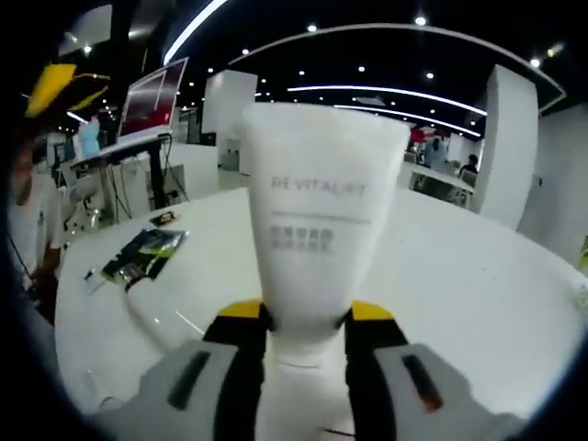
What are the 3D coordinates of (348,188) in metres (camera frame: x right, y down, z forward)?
(0.013, -0.008, 0.053)

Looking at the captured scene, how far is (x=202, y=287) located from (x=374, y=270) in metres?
0.24

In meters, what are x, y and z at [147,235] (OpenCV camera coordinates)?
(-0.297, 0.037, 0.273)

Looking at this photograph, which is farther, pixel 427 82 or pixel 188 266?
pixel 427 82

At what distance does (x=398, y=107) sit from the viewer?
426.2 cm

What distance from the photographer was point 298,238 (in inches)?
2.44

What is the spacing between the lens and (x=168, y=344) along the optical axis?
12.0cm

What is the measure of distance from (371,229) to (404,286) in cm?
23.4

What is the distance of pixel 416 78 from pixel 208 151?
166.50 inches

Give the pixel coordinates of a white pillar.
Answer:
[507,147]

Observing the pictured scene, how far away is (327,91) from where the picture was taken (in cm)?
476.6

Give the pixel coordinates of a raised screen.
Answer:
[152, 99]

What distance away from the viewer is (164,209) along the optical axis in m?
0.39

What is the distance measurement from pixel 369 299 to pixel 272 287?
184mm

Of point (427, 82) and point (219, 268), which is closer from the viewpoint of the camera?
point (219, 268)

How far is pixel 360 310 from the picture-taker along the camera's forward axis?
0.299 ft

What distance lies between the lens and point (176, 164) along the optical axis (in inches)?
59.40

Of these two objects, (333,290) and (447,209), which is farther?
(447,209)

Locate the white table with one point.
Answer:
(478,266)

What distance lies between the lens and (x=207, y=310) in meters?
0.17
